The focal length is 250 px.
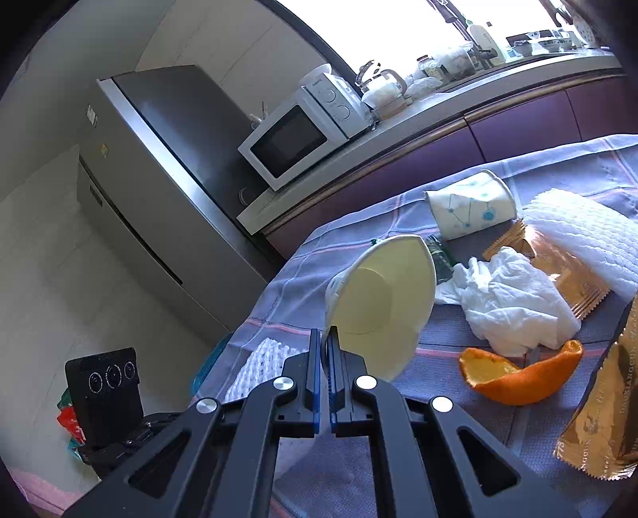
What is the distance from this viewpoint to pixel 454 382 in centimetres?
12.8

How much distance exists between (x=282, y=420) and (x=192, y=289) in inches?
46.43

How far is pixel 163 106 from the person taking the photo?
0.661m

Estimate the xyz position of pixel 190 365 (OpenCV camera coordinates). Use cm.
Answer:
(-87.1, 59.7, 138.4)

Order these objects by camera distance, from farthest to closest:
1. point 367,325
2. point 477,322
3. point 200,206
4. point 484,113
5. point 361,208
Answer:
point 200,206 > point 361,208 > point 484,113 > point 367,325 > point 477,322

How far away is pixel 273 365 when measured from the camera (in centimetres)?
19.2

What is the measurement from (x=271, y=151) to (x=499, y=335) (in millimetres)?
927

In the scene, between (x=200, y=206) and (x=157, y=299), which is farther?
(x=157, y=299)

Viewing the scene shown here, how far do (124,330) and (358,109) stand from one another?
1.654 metres

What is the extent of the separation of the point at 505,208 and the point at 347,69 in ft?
3.819

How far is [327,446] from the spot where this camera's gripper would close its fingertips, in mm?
91

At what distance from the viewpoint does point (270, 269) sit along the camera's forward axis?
2.907ft

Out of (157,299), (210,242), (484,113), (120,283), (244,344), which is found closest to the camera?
(244,344)

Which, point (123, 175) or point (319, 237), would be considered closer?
point (319, 237)

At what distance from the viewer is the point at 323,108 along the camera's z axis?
66.5 cm

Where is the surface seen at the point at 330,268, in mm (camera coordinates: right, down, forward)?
(13, -11, 350)

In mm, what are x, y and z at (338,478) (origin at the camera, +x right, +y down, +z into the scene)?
(12, 136, 122)

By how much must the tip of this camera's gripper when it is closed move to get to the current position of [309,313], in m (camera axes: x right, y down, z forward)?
(-0.015, 0.010, 0.169)

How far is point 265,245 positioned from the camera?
898mm

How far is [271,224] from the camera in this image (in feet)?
2.629

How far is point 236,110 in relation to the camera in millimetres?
1011

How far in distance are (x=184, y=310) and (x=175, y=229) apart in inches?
26.18

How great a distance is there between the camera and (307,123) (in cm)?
70.7

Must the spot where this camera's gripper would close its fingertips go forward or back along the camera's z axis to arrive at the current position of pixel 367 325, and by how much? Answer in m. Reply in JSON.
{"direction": "forward", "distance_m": 0.022}

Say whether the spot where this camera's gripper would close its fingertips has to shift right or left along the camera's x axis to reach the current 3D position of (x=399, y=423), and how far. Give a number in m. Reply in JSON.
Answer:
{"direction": "right", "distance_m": 0.021}

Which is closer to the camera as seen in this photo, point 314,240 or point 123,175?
point 314,240

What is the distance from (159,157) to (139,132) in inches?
5.90
